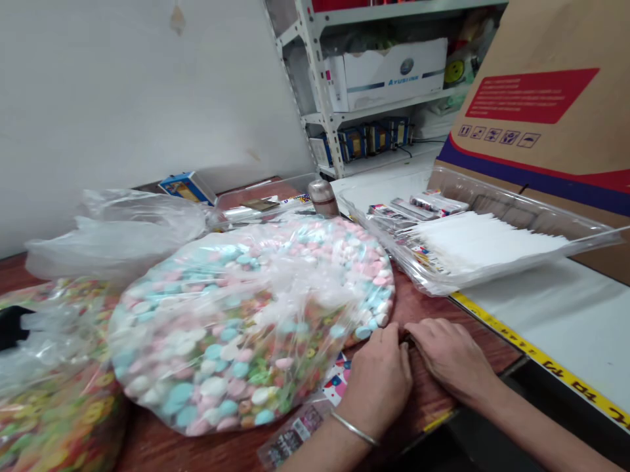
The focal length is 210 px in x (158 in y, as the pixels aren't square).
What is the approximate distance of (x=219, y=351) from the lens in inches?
13.24

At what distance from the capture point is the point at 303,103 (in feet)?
3.02

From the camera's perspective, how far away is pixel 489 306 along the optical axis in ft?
1.15

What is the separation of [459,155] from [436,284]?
0.49m

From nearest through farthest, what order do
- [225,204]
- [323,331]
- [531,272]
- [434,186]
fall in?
[323,331] → [531,272] → [434,186] → [225,204]

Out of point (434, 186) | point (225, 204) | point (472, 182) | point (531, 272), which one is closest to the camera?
point (531, 272)

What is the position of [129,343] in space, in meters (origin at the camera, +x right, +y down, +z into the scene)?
(-0.277, 0.215, 0.336)

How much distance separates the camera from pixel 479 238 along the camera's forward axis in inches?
15.87

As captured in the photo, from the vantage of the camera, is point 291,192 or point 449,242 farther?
point 291,192

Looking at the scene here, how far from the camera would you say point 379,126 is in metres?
1.01

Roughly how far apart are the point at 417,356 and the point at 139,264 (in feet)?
1.99

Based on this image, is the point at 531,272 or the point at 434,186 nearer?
the point at 531,272

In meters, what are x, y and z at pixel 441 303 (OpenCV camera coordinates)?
(0.239, 0.169, 0.371)

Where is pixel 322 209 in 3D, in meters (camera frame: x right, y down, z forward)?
(0.020, -0.095, 0.553)

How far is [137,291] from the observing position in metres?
0.41

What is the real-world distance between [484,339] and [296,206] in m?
0.67

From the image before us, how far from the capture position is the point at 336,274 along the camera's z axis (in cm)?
40.1

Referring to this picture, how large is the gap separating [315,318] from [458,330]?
0.22m

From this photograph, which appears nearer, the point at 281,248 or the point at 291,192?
the point at 281,248

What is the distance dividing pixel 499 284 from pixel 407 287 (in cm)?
18.4

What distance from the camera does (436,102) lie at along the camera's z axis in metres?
0.99

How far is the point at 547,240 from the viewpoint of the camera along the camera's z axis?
1.150 feet

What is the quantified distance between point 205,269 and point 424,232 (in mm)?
494
